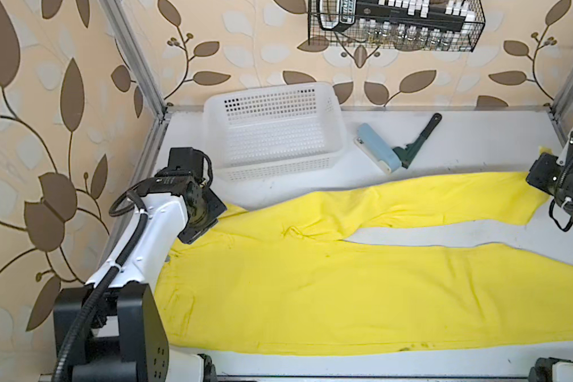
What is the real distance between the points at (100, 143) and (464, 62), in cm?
94.2
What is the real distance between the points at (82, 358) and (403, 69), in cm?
96.2
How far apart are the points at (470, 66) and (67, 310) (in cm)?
105.1
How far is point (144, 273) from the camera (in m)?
0.473
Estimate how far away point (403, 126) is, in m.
1.189
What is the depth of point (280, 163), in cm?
101.2
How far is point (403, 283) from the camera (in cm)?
90.5
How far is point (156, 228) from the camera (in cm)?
53.6
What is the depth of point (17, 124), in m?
0.730
